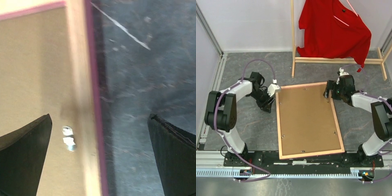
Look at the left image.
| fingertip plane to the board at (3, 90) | 0.047 m. |
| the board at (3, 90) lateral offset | 0.106 m left. |
